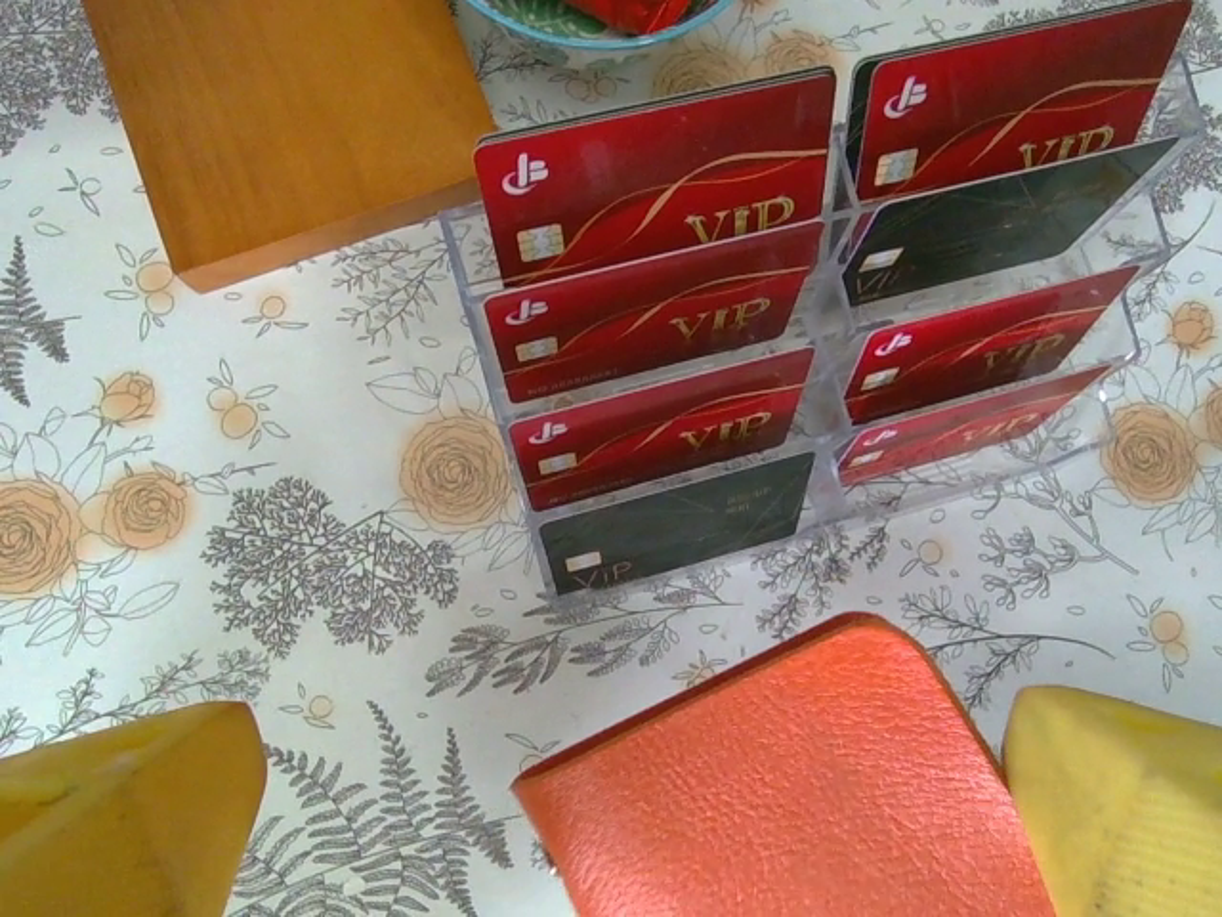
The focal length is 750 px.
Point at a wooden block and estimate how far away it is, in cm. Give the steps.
Location: (298, 128)
Endpoints: (134, 149), (460, 41)
Size in pixels = √((460 − 134)² + (149 − 41)²) = 343 px
True size ≈ 11.8 cm
Distance = focal length × true size / size in pixels = 750 × 11.8 / 343 = 25.8 cm
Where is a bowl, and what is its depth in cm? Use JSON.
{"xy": [566, 46], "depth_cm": 23.1}
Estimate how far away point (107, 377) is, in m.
0.257
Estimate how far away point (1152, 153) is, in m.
0.193
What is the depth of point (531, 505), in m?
0.230
